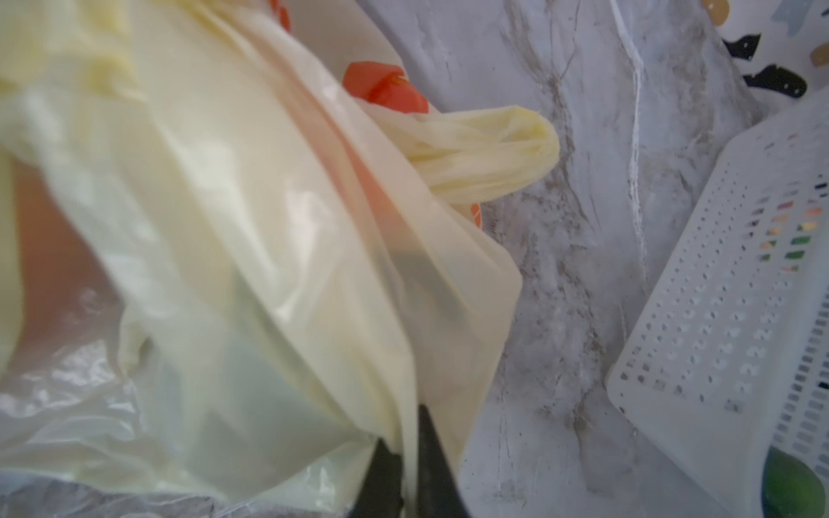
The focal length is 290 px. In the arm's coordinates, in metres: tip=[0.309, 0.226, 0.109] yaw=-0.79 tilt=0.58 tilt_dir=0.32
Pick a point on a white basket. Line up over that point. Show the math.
White basket: pixel (718, 378)
Spot straight below the gripper: (364, 348)
Offset right in the picture ≈ 0.186 m
Offset up in the picture ≈ -0.011 m
Picture right, in the arm's axes = (cos(yaw), sin(yaw)) = (cos(-0.79), sin(-0.79)) = (0.704, -0.710)
Picture up, in the arm's axes = (-sin(yaw), cos(yaw)) = (0.710, 0.704)
Move = offset right × picture right + offset up × picture up = 0.186 × (0.704, -0.710) + (-0.011) × (0.710, 0.704) = (0.123, -0.140) m
Goal = tip + move = (0.309, 0.226) + (0.123, -0.140) = (0.432, 0.086) m
Distance to move = √(0.123² + (-0.140)²) = 0.186 m
Lined up already (within 0.02 m)? 0.186 ≥ 0.02, so no
